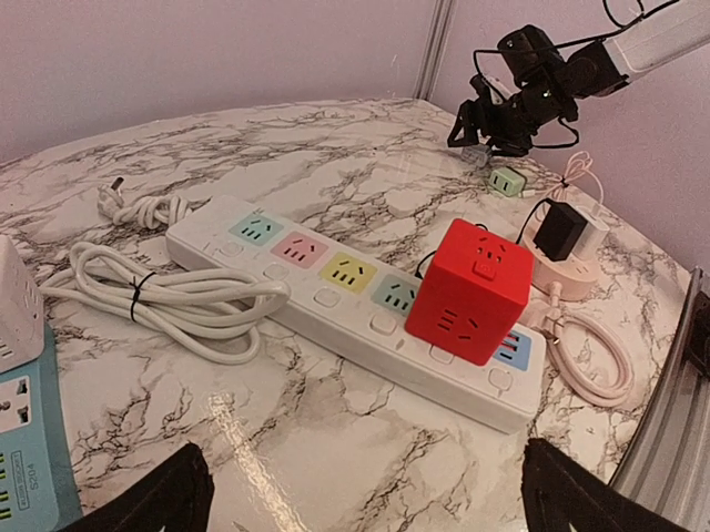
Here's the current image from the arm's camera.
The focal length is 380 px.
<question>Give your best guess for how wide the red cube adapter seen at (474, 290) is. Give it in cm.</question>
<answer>I'd say 5.7 centimeters.</answer>
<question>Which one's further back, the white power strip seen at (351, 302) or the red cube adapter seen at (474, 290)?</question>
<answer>the white power strip</answer>
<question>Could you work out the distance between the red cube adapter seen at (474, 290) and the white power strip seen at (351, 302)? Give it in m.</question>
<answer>Around 0.087 meters.</answer>
